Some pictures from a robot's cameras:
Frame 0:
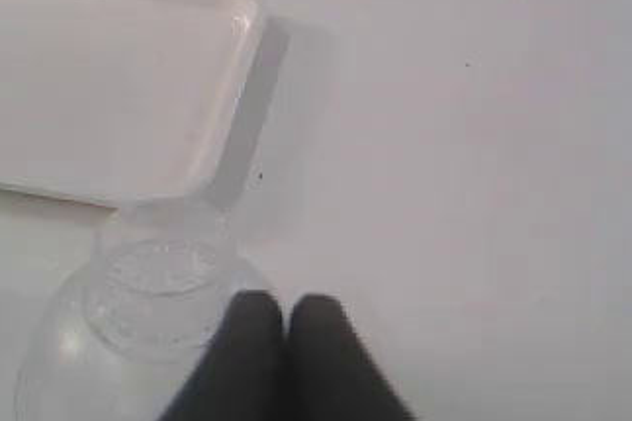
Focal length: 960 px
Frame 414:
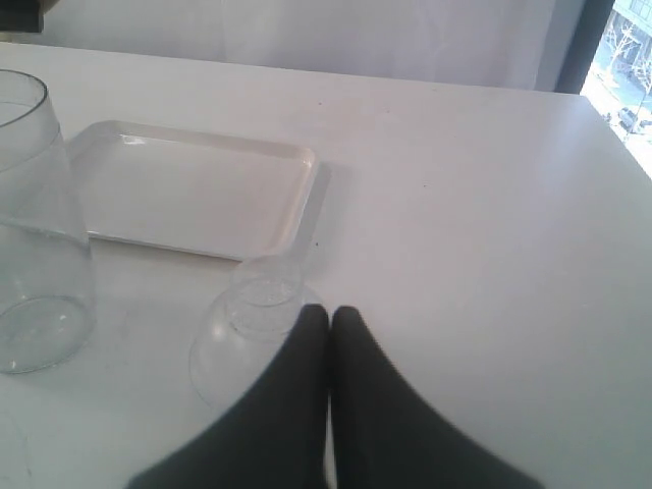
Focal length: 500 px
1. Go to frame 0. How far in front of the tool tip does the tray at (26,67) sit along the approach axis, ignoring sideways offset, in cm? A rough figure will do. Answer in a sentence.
Counting only the direction the gripper points, the tray at (26,67) is ahead of the jaw tips by 35 centimetres.
